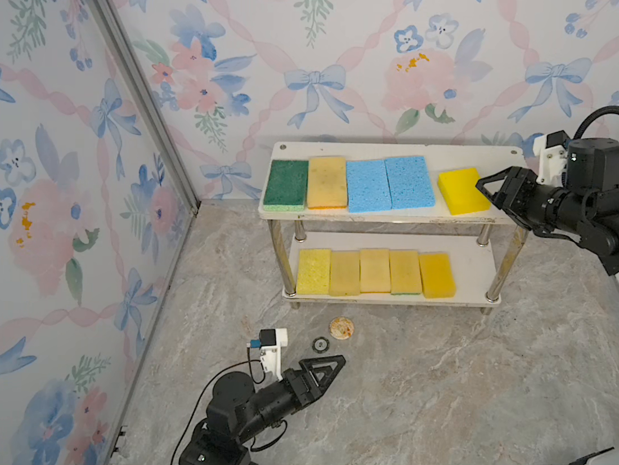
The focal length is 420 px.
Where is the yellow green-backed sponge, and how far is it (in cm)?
(404, 264), 98.9 cm
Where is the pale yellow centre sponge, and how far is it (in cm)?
(345, 266), 99.1 cm
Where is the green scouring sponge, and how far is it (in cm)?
(287, 183), 74.9 cm
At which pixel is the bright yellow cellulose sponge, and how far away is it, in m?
(314, 275), 0.976 m
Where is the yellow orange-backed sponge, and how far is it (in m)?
(375, 279), 0.963 m
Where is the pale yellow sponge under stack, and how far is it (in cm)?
(326, 188), 74.4 cm
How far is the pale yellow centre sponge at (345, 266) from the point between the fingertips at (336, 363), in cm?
28.8
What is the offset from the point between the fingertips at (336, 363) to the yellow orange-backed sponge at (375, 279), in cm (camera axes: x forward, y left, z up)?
21.1, -7.2, 13.5
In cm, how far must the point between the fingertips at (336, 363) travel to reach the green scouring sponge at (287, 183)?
33.3
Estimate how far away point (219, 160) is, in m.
1.152
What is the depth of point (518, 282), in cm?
106.4
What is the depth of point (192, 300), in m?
1.029
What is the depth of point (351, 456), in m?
0.809
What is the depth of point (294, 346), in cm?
94.8
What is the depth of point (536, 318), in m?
1.002
